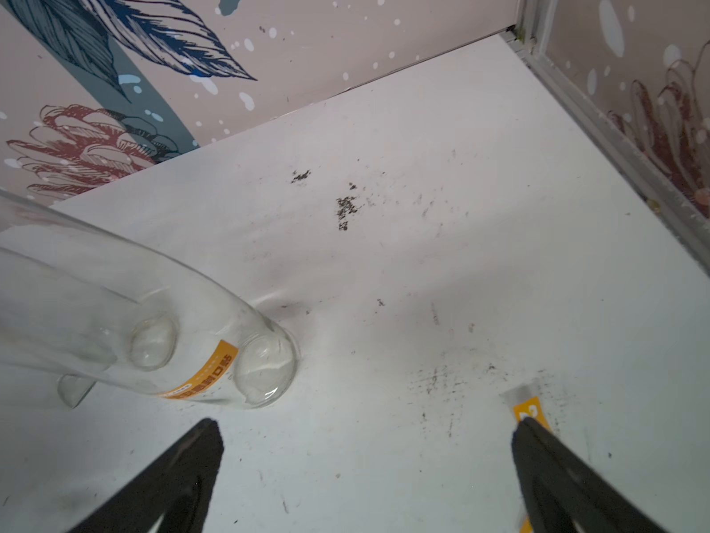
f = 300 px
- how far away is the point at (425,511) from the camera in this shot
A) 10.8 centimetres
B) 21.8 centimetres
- B
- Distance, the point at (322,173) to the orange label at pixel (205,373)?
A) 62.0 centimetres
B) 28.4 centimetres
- B
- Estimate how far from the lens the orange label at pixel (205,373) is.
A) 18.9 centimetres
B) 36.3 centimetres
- A
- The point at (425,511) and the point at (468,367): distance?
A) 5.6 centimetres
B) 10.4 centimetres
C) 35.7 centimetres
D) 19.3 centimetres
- B
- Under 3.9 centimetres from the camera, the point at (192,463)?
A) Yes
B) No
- B
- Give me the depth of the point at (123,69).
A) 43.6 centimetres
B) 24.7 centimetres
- A
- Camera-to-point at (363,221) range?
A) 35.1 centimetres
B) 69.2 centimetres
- A
